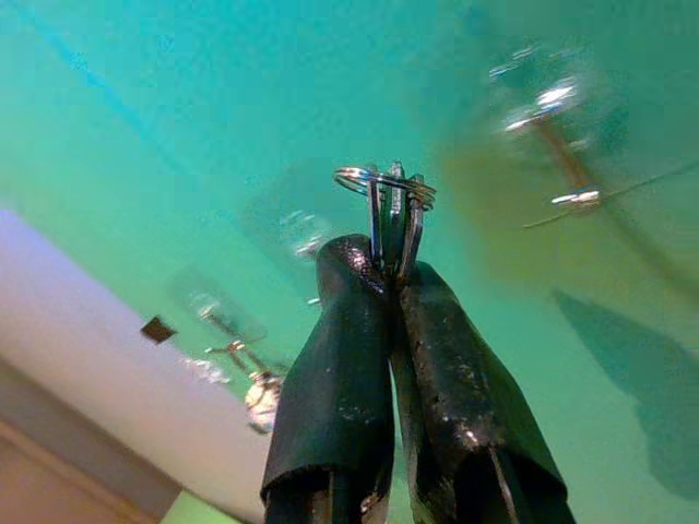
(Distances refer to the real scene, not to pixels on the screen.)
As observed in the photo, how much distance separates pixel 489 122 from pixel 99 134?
0.164 meters

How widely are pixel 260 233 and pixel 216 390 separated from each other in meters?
0.219

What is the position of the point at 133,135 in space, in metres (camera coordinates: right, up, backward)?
(-0.088, 0.049, -0.178)

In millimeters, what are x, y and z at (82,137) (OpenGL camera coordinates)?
(-119, 53, -195)

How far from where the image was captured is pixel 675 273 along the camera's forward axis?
11.6cm

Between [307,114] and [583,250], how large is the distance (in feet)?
0.300

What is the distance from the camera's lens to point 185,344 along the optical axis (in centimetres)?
31.1

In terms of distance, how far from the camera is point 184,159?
174 millimetres

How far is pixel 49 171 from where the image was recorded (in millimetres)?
228

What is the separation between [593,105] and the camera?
0.322 feet

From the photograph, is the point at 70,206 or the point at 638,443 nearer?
the point at 638,443

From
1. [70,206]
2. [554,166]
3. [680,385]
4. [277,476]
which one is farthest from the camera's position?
[70,206]

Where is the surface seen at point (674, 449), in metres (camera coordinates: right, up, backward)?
(0.123, -0.074, -0.162)

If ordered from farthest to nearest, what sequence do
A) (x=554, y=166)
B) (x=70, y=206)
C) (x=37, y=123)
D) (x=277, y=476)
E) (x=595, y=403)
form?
(x=70, y=206) → (x=37, y=123) → (x=595, y=403) → (x=554, y=166) → (x=277, y=476)

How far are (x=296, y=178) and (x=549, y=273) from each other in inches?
3.52

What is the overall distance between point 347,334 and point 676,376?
0.130 meters

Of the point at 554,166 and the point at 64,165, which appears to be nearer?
the point at 554,166

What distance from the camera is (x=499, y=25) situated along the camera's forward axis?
0.316 ft

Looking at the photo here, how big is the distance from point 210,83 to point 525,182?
104 millimetres

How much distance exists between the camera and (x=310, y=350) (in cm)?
6.9

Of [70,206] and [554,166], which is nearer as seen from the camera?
[554,166]

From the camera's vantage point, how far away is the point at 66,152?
209 mm

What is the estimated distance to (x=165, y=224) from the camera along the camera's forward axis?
0.698 feet
